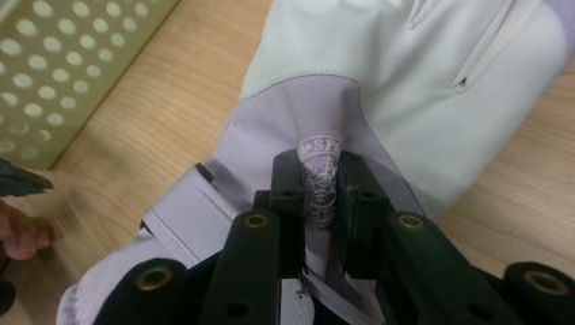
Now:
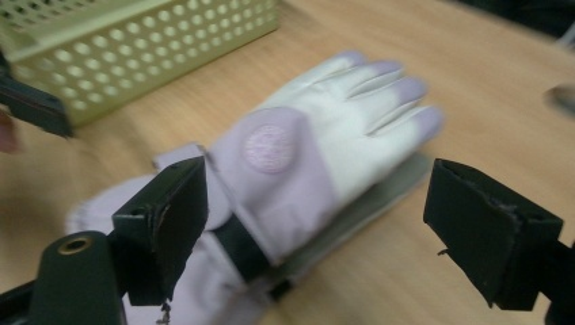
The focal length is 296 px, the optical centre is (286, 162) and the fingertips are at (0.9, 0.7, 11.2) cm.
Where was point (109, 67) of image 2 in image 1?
[46, 75]
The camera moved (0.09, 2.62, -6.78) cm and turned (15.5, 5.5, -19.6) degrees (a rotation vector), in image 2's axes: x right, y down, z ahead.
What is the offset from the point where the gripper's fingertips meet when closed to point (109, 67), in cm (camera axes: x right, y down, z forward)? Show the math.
Same point in image 1: (46, 75)
Lens distortion: small
Without the rotation = (46, 75) rotated by (-15.5, -5.5, 19.6) degrees = (48, 74)
Shift in x = 48 - 109 = -61 px
Pixels from centre = 48 - 286 = -238 px
Depth = (focal length * move right - pixels from centre * move ahead) / shift = (296 * 0.09 - (-238) * (-6.78)) / (-61) = (26.64 - 1613.64) / (-61) = -1587 / (-61) = 26.0 cm
Right of the camera ~ -15.8 cm
Down from the camera ~ -8.4 cm
Offset = (right, down, depth) - fingertips = (-15.8, -8.4, 26.0) - (0.9, 0.7, 11.2) = (-16.7, -9.1, 14.8) cm
Would closing now pinch that exact spot? no
